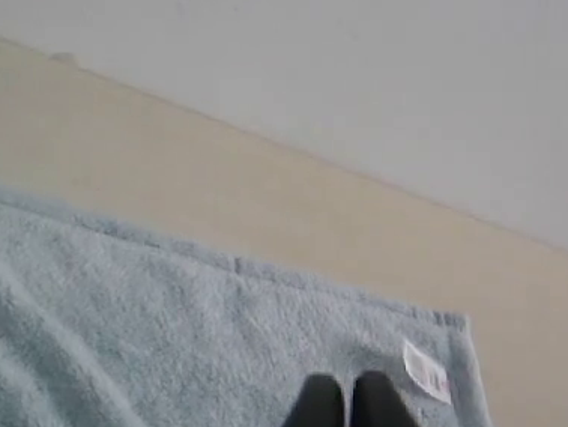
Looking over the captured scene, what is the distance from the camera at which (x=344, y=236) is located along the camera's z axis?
61.7 cm

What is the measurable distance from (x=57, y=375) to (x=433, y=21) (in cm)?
39.0

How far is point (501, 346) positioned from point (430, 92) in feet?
0.732

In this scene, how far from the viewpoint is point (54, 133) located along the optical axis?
611 mm

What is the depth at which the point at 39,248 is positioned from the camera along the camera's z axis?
48.9 cm

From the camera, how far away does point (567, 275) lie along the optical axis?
2.254 feet

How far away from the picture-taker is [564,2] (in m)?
0.568

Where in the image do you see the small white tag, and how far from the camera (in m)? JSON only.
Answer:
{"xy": [427, 370], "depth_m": 0.503}

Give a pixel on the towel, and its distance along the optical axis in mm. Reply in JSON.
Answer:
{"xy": [102, 379], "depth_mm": 413}

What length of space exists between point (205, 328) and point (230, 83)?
267 mm

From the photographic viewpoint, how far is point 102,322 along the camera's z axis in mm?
450

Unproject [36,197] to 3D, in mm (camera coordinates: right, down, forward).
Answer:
(-169, -11, 532)

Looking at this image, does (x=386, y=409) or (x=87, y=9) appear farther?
(x=87, y=9)

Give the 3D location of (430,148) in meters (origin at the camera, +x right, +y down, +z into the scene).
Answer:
(0.132, -0.059, 0.658)

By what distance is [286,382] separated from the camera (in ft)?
1.486

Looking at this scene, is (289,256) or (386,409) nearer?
(386,409)

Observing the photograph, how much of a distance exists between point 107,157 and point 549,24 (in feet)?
1.203

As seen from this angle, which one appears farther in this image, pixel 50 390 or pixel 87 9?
pixel 87 9

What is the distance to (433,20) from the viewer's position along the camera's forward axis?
59.6 centimetres
